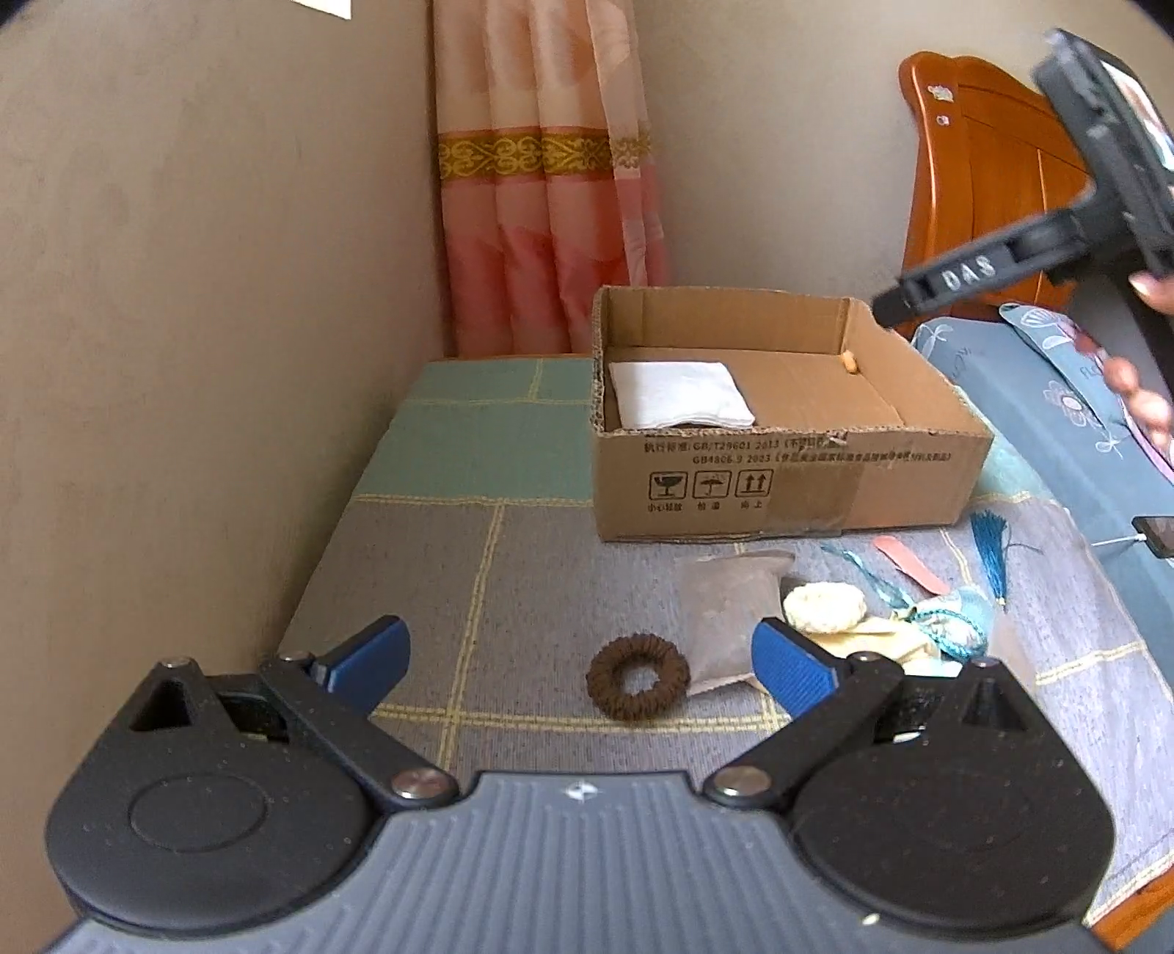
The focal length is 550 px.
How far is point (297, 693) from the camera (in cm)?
7.8
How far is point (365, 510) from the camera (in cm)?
35.2
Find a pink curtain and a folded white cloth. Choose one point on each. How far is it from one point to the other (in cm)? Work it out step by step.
Pink curtain: at (544, 220), depth ≈ 66.7 cm
Folded white cloth: at (679, 395), depth ≈ 39.6 cm
Gap in the image plane ≈ 31.7 cm
Depth gap = 66.7 - 39.6 = 27.1 cm
Distance = √(gap in the image plane² + depth gap²) = √(31.7² + 27.1²) = 41.7 cm
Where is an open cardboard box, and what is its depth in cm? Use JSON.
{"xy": [793, 470], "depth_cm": 28.4}
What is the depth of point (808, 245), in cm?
106.1
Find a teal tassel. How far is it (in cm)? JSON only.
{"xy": [991, 550], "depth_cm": 29.0}
